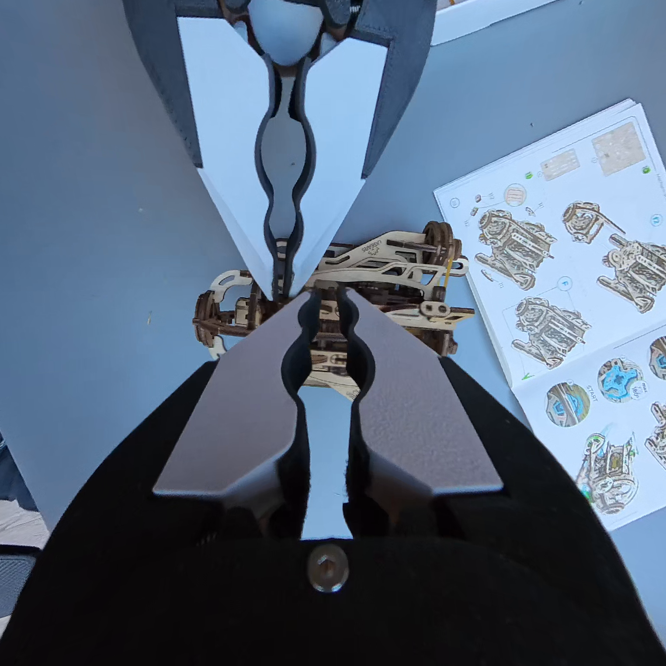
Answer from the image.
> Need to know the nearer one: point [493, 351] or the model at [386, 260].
The model at [386, 260]
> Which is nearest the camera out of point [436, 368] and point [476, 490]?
Point [476, 490]
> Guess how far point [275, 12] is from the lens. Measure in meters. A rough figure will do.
About 0.12 m
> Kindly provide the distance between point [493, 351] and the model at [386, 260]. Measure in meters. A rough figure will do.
About 0.12 m
